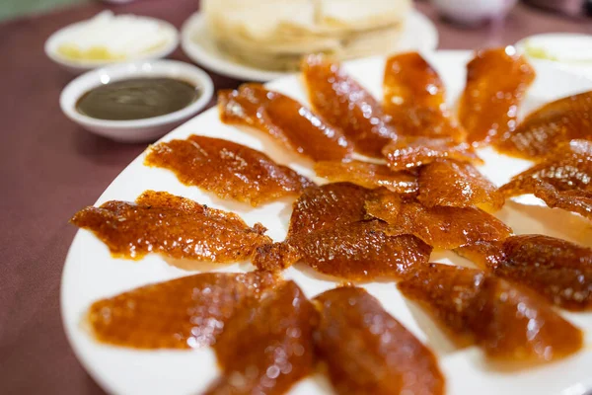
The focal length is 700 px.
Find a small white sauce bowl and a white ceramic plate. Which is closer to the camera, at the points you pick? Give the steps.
Small white sauce bowl: at (136, 125), depth ~ 35.3 cm
White ceramic plate: at (230, 68), depth ~ 41.4 cm
Compare the depths: 35.3 < 41.4
Closer: small white sauce bowl
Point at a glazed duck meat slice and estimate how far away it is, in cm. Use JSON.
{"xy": [171, 228], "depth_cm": 27.5}
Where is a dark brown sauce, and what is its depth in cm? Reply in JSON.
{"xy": [137, 99], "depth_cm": 38.5}
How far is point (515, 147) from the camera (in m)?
0.34
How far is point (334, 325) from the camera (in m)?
0.24
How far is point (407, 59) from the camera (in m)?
0.37
